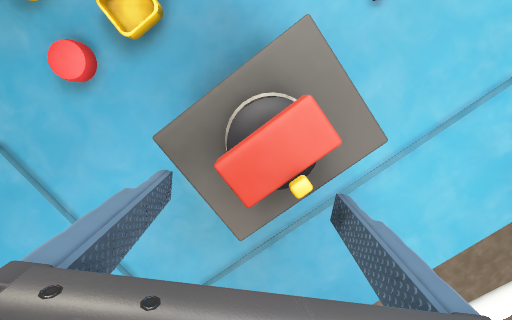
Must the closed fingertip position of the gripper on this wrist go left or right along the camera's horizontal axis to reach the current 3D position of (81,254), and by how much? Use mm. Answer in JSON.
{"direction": "left", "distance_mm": 61}

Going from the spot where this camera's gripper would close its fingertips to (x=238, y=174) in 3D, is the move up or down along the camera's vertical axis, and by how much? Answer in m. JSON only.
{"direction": "up", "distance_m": 0.022}

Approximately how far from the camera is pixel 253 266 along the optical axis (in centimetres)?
36.0

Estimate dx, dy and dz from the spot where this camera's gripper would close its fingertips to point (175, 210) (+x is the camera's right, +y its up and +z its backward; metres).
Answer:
(-0.103, -0.037, -0.133)

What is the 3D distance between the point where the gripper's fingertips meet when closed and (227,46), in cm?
18.2

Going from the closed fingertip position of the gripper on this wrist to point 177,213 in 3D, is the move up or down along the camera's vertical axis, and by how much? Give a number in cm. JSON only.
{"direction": "down", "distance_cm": 4.1}

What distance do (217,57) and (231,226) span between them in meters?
0.197

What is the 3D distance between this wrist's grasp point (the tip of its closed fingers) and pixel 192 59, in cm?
18.3

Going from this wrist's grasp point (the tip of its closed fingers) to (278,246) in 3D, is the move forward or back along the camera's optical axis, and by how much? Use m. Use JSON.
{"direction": "forward", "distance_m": 0.147}

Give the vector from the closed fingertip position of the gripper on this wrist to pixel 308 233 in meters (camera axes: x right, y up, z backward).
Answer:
(0.073, -0.070, -0.143)

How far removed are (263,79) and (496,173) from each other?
1.154ft

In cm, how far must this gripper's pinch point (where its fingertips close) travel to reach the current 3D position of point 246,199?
7.2

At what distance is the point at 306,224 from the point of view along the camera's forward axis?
34.6 centimetres

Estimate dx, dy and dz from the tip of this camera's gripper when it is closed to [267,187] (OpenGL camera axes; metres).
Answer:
(0.008, 0.015, 0.073)

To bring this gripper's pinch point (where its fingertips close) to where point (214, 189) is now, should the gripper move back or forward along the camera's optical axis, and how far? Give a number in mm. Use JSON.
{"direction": "back", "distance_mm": 21}

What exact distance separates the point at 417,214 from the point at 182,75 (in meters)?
0.347

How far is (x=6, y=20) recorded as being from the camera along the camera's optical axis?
0.284m

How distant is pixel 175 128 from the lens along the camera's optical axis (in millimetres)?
174

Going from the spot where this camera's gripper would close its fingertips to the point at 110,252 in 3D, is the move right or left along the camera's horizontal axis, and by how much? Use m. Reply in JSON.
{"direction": "left", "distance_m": 0.062}

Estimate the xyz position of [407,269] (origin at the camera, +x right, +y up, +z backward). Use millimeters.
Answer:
(67, -49, -115)
